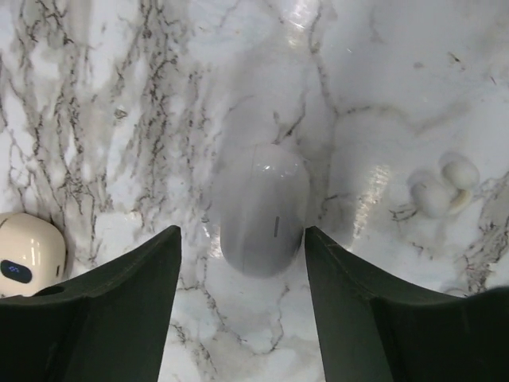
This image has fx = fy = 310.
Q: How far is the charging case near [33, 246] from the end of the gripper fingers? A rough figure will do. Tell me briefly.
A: From the fingertips, the distance to the charging case near [33, 246] comes to 5 inches.
